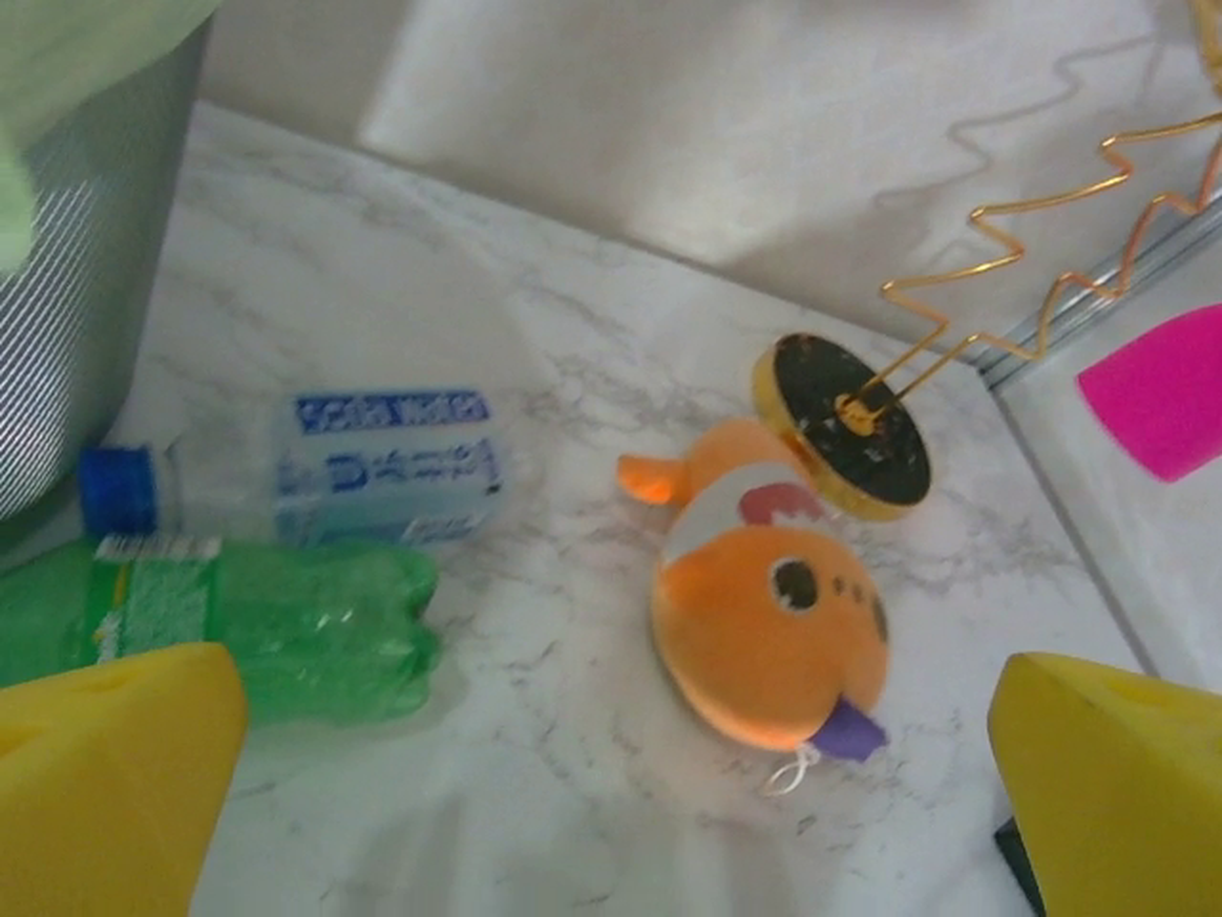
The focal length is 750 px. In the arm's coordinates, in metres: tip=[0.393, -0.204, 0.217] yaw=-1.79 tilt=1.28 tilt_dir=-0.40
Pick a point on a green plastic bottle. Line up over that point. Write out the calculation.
Green plastic bottle: at (329, 640)
Going straight down, the gripper lands at: (276, 914)
Gap right in the picture ≈ -0.015 m (as if seen from straight overhead; perspective puts the point's pixel right of the landing spot)
Gap up in the picture ≈ 0.064 m
Picture right, in the arm's axes = (cos(yaw), sin(yaw)) = (cos(-1.79), sin(-1.79)) = (-0.217, -0.976)
Picture up, in the arm's axes = (-sin(yaw), cos(yaw)) = (0.976, -0.217)
Move = gap right * picture right + gap up * picture up = -0.015 * (-0.217, -0.976) + 0.064 * (0.976, -0.217) = (0.066, 0.001) m
Target = tip + move = (0.393, -0.204) + (0.066, 0.001) = (0.459, -0.203) m
Length of the move = sqrt(0.066^2 + 0.001^2) = 0.066 m
Already lined up (within 0.02 m)? 0.066 >= 0.02, so no
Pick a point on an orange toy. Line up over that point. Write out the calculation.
Orange toy: at (770, 621)
Going straight down, the gripper lands at: (276, 914)
Gap right in the picture ≈ 0.138 m
Gap up in the picture ≈ 0.101 m
Picture right, in the arm's axes = (cos(yaw), sin(yaw)) = (cos(-1.79), sin(-1.79)) = (-0.217, -0.976)
Picture up, in the arm's axes = (-sin(yaw), cos(yaw)) = (0.976, -0.217)
Move = gap right * picture right + gap up * picture up = 0.138 * (-0.217, -0.976) + 0.101 * (0.976, -0.217) = (0.069, -0.157) m
Target = tip + move = (0.393, -0.204) + (0.069, -0.157) = (0.462, -0.361) m
Length of the move = sqrt(0.069^2 + (-0.157)^2) = 0.171 m
Already lined up (within 0.02 m)? 0.171 >= 0.02, so no
